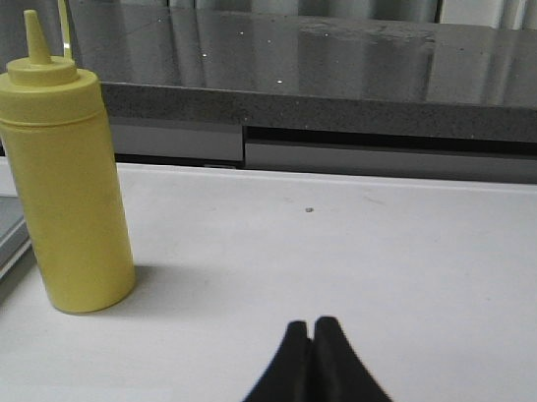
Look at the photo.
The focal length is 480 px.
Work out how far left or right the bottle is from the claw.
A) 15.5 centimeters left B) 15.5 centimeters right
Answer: A
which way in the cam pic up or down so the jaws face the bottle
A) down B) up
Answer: B
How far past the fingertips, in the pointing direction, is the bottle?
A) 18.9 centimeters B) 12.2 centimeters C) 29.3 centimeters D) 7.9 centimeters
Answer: A
